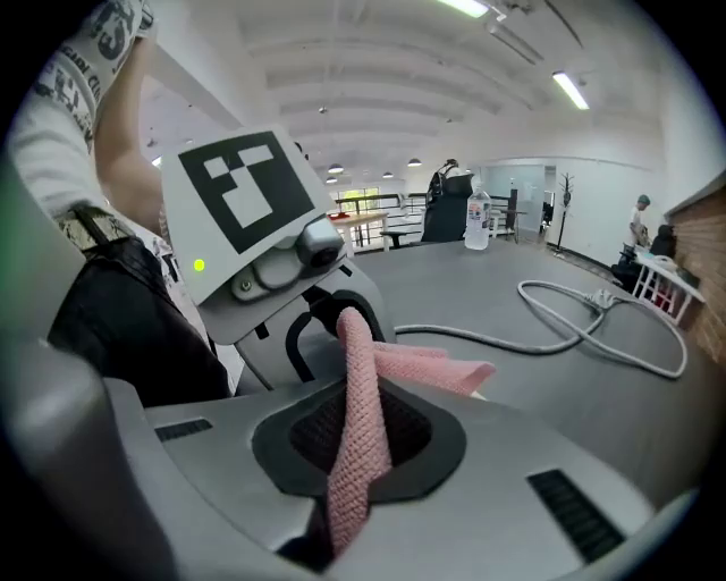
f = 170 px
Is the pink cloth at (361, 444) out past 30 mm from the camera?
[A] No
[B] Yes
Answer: B
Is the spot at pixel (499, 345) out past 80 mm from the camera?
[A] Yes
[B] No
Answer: A
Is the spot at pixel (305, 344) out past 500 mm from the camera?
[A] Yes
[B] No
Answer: B
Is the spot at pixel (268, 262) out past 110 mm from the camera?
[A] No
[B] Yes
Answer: A
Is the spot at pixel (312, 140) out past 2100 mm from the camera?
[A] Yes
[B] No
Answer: A
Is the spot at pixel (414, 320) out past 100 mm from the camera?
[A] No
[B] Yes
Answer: B
